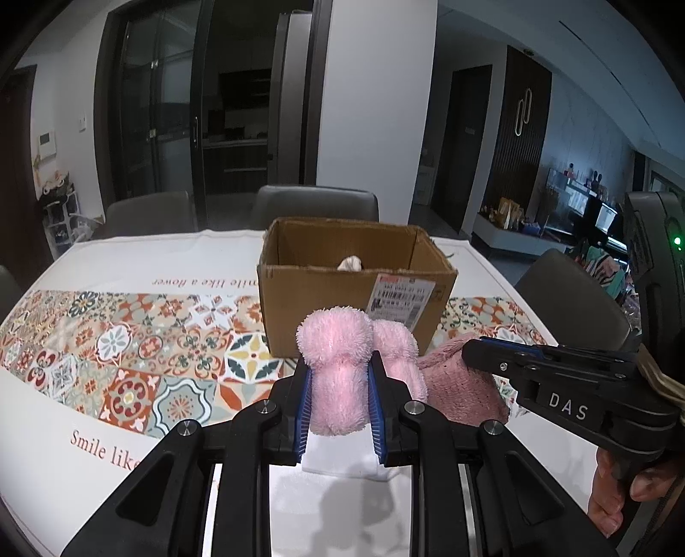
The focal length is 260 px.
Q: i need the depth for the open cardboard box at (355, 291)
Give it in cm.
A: 29.4
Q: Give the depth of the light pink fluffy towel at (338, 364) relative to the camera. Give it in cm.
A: 9.5
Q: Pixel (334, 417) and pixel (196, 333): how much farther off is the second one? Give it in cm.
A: 29.1
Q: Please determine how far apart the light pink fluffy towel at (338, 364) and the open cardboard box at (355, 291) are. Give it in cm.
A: 20.2
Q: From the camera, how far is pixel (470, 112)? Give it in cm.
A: 225.3
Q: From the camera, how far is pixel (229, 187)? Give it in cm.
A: 303.3
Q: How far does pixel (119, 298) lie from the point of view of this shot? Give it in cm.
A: 41.5
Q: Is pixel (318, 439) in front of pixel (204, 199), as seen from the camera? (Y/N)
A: Y
